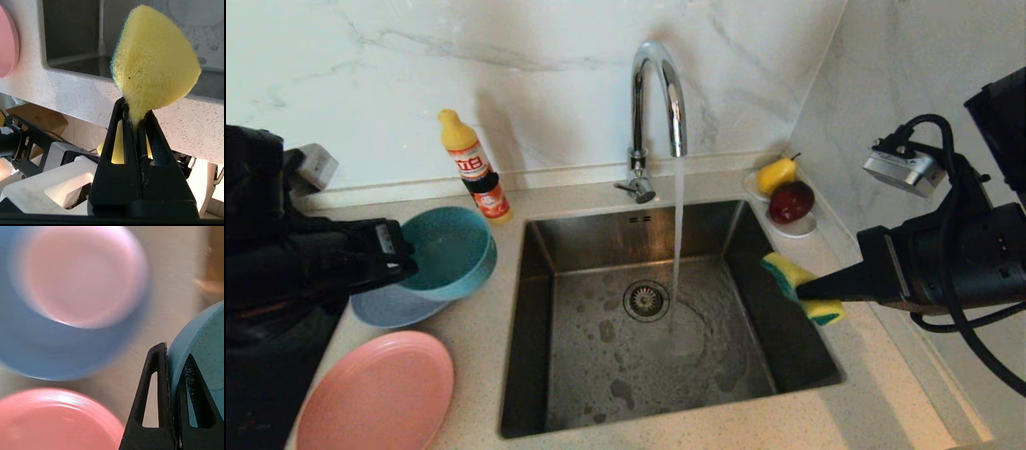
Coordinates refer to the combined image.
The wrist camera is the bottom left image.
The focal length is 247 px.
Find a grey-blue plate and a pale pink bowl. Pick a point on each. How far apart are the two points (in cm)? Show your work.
Grey-blue plate: pixel (9, 341), depth ≈ 27.5 cm
Pale pink bowl: pixel (81, 277), depth ≈ 29.0 cm
Difference across the image ≈ 11.0 cm
Depth difference = 29.0 − 27.5 = 1.5 cm
Total distance = √(difference across the image² + depth difference²) = √(11.0² + 1.5²) = 11.1 cm
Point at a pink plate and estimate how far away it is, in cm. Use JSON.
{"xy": [39, 441], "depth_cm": 28.1}
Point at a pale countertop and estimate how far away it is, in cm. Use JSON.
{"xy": [173, 291], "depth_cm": 30.4}
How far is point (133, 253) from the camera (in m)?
0.29
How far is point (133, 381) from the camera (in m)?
0.30
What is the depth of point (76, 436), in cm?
29.0
